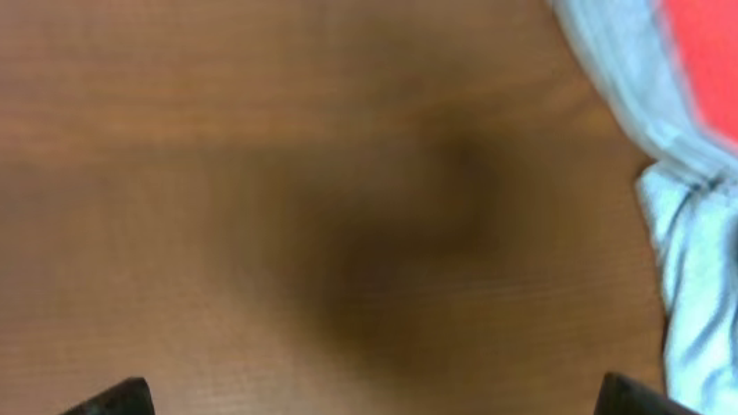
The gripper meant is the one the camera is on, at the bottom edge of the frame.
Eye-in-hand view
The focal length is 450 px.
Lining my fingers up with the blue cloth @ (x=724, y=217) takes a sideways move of 18.9cm right.
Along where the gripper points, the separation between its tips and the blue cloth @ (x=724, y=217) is 15.4cm.
